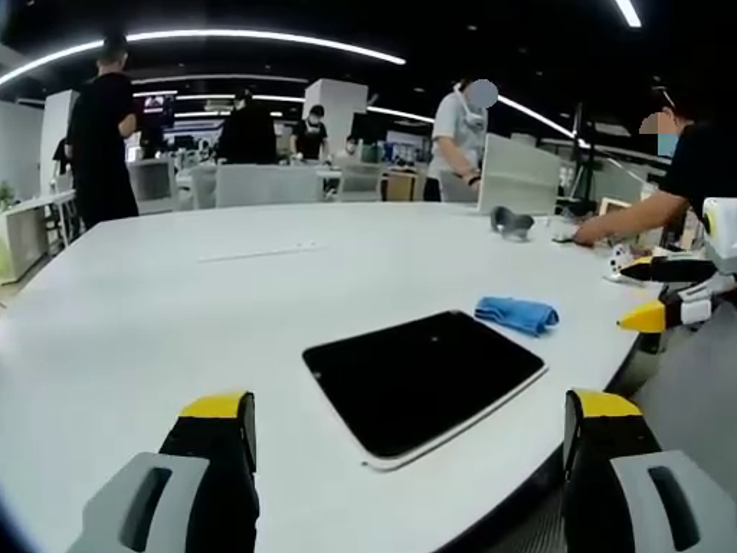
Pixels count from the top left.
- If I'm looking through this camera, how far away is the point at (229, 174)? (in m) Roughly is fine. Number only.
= 1.09
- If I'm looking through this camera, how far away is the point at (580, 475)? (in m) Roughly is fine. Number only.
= 0.06
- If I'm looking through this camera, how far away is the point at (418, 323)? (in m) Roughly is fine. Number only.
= 0.39
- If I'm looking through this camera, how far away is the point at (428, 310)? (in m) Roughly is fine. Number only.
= 0.43
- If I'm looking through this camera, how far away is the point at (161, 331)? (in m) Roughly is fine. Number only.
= 0.31
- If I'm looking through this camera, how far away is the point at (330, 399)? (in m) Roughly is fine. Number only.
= 0.25
